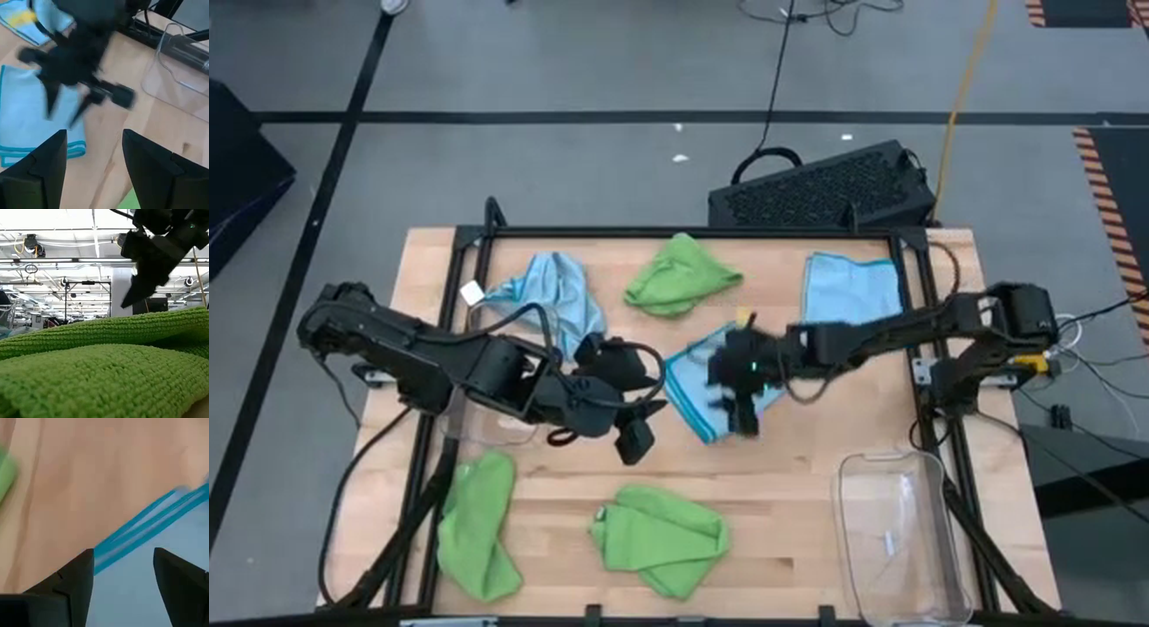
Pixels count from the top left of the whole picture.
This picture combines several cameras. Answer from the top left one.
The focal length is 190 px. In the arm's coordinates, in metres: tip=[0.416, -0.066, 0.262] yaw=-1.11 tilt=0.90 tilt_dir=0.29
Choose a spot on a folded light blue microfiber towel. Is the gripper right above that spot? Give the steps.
Folded light blue microfiber towel: pixel (33, 113)
Going straight down, the gripper lands at: (54, 191)
Error right in the picture: about -0.053 m
Error up in the picture: about 0.151 m
Picture right, in the arm's axes = (cos(yaw), sin(yaw)) = (cos(-1.11), sin(-1.11)) = (0.445, -0.896)
Picture up, in the arm's axes = (-sin(yaw), cos(yaw)) = (0.896, 0.445)
Move = error right * picture right + error up * picture up = -0.053 * (0.445, -0.896) + 0.151 * (0.896, 0.445) = (0.112, 0.115) m
Goal = tip + move = (0.416, -0.066) + (0.112, 0.115) = (0.528, 0.049) m
Distance to move = sqrt(0.112^2 + 0.115^2) = 0.161 m
Lined up (within 0.02 m)? 0.161 >= 0.02, so no
